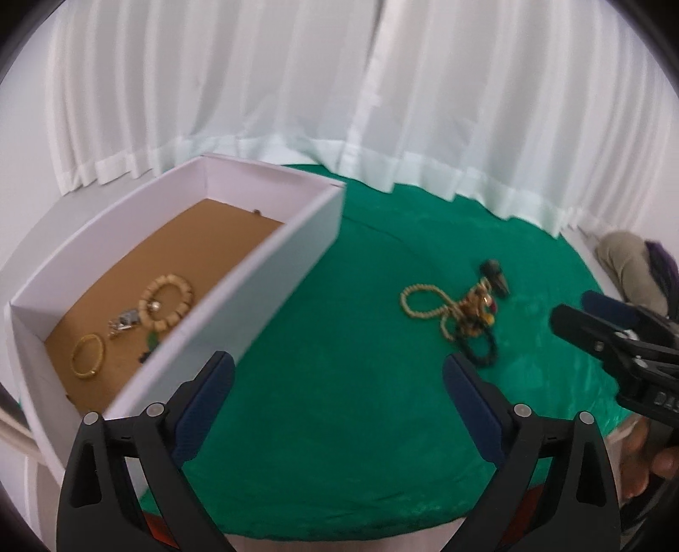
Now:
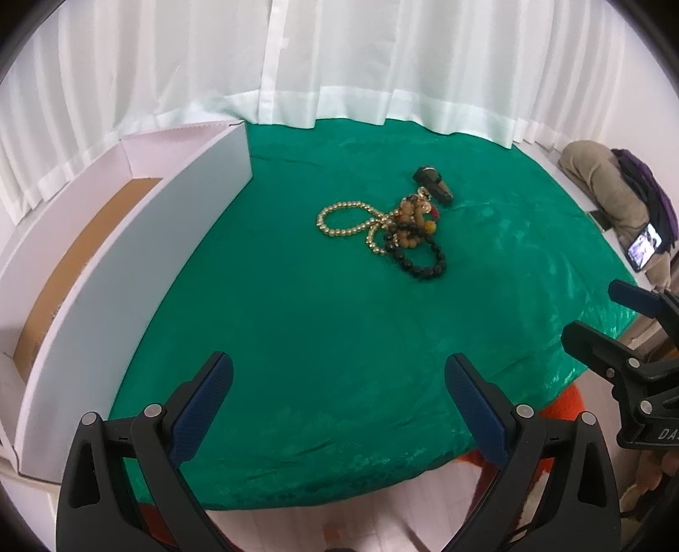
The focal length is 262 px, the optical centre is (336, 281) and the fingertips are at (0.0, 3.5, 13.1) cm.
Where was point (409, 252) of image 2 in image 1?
[471, 341]
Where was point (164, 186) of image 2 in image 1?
[283, 238]
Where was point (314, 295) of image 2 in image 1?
[396, 370]
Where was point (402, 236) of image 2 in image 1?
[468, 326]
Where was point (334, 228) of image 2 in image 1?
[414, 310]
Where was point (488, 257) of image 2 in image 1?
[530, 350]
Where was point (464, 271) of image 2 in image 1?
[511, 362]
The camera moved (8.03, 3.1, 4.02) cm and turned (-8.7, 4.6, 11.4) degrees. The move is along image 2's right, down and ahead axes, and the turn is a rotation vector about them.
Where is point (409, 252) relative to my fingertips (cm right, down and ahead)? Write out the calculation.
Match in image 1: (471, 341)
Lens distortion: too large to triangulate
Depth by eye ~ 29.5 cm
Right of the camera ~ 8.4 cm
Down from the camera ~ -3.4 cm
Offset = (right, down, depth) - fingertips = (8.4, -3.4, 29.5) - (0.0, 3.5, 13.1) = (8.4, -6.9, 16.4) cm
Is that point where the fingertips would close? no
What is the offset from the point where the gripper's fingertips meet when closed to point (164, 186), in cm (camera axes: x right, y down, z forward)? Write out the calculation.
Match in image 1: (283, 238)
Lens distortion: too large to triangulate
Depth by eye ~ 20.5 cm
Right of the camera ~ -17.0 cm
Down from the camera ~ -9.4 cm
Offset = (right, down, depth) - fingertips = (-17.0, -9.4, 20.5) - (0.0, 3.5, 13.1) = (-17.0, -12.9, 7.4) cm
Is that point where the fingertips would close? no
